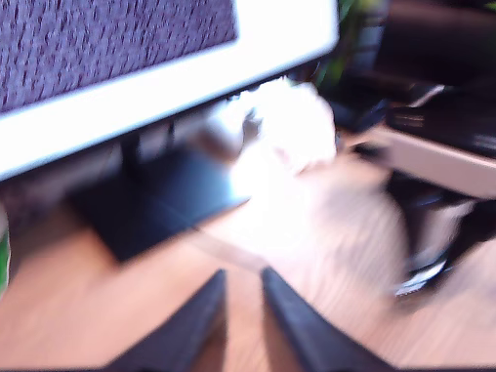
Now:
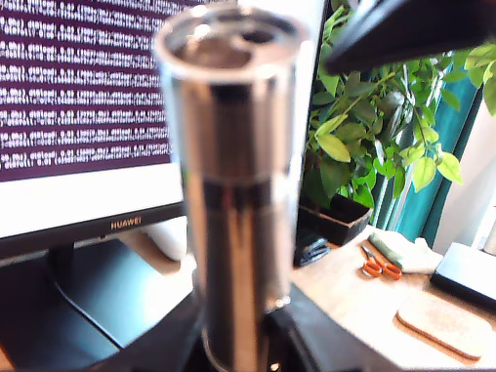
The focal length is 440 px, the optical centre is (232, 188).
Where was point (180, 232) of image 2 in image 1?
[233, 123]
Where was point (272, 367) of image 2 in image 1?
moved
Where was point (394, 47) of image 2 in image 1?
out of view
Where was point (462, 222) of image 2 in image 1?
out of view
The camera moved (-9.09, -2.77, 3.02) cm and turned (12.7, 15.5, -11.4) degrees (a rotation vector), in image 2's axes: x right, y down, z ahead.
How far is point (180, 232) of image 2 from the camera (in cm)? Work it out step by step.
Match in image 1: (233, 123)
Lens distortion: small
Without the rotation = (233, 123) rotated by (-12.7, -15.5, 11.4) degrees = (115, 210)
Parallax in x = 115 − 180 = -65 px
Pixels from centre = 115 − 232 = -117 px
Depth = (focal length × move right − pixels from centre × move ahead) / parallax = (440 × (-9.09) − (-117) × 3.02) / (-65) = (-3999.6 − (-353.34)) / (-65) = -3646.26 / (-65) = 56.1 cm
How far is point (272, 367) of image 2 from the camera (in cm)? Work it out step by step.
Match in image 1: it moved, so can't triangulate
Depth by eye ≈ 10.1 cm
